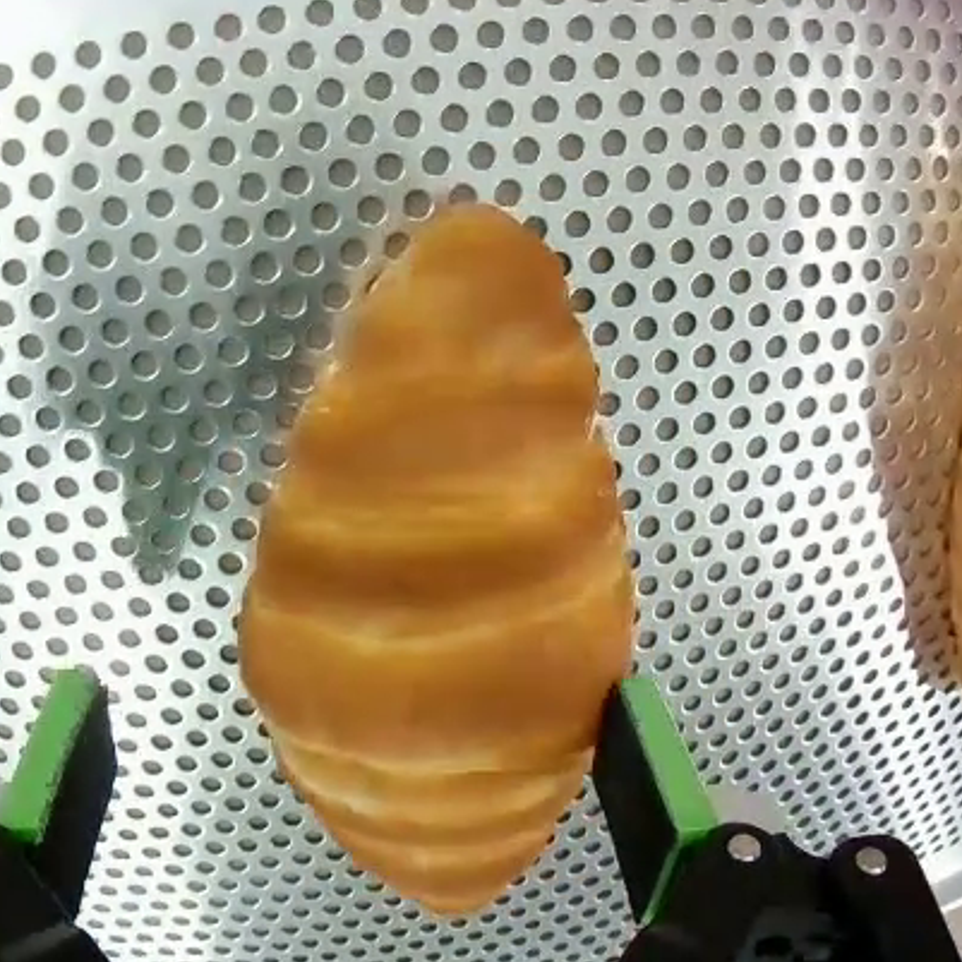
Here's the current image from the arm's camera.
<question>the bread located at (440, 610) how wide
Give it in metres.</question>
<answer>0.062</answer>
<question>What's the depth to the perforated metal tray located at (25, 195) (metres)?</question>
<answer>0.142</answer>
